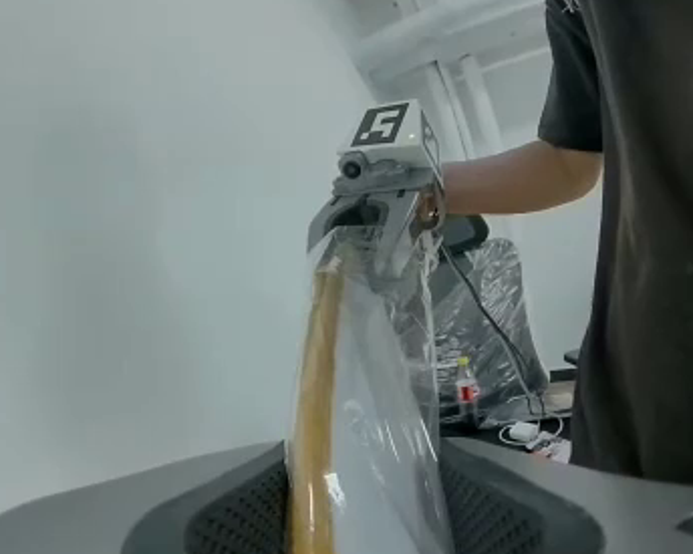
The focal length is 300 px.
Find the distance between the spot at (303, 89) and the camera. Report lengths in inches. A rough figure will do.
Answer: 36
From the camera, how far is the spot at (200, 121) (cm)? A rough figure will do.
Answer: 57
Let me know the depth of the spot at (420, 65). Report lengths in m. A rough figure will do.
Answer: 1.44
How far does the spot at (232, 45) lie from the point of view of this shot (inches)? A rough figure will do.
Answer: 27
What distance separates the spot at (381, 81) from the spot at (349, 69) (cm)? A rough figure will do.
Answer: 34
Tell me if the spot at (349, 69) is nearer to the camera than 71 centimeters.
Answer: Nope
